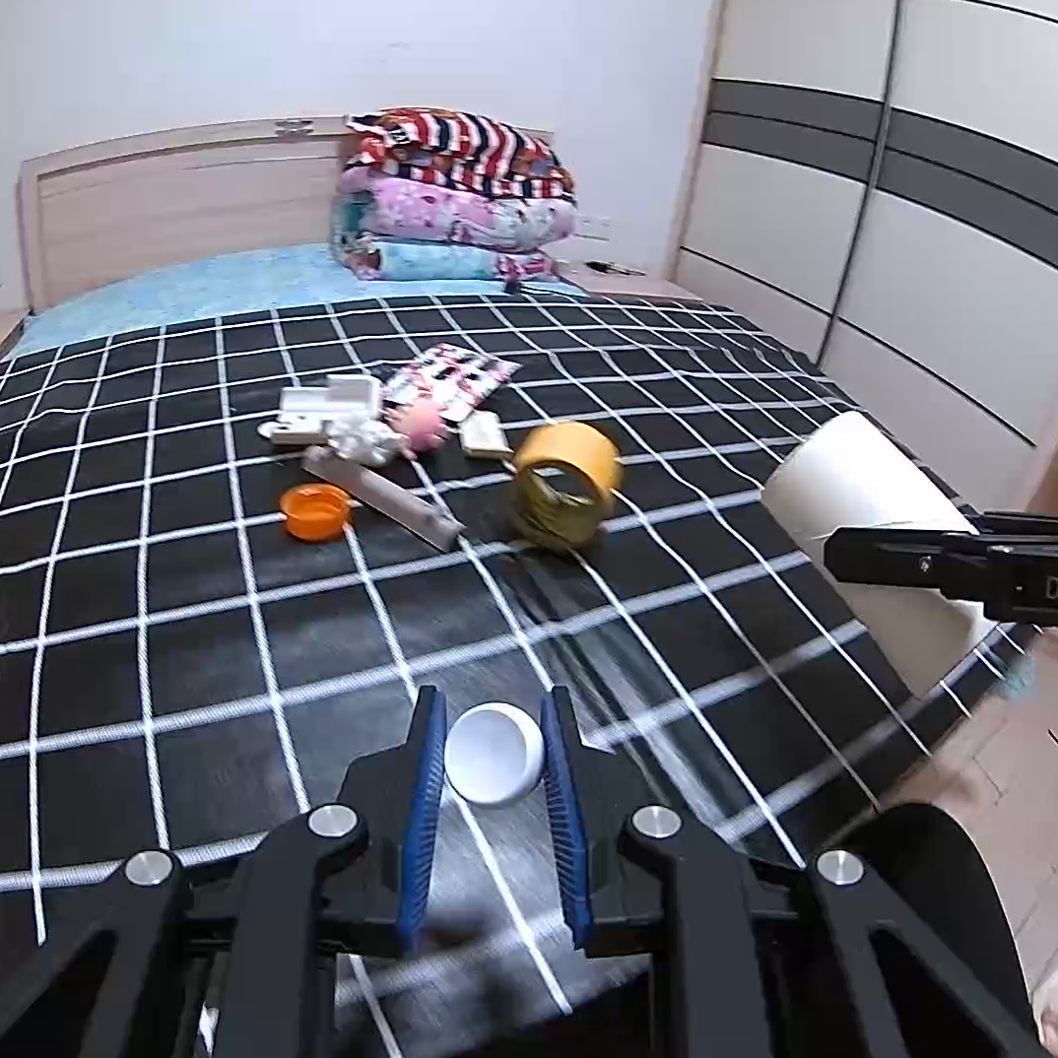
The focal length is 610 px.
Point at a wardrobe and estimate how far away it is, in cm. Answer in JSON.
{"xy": [919, 179], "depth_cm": 119.8}
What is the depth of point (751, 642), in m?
0.247
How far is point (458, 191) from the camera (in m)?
1.427
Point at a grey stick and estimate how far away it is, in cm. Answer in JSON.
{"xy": [392, 499], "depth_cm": 27.7}
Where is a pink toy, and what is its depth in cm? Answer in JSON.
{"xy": [422, 421], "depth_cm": 31.4}
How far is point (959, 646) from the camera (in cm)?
15.0
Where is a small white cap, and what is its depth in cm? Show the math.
Position in the image: (493, 757)
Edge pixels: (495, 702), (495, 807)
Size in pixels = 807 - 702 = 105 px
Actual size ≈ 2.1 cm
Depth = focal length · actual size / size in pixels = 610 · 2.1 / 105 = 12.2 cm
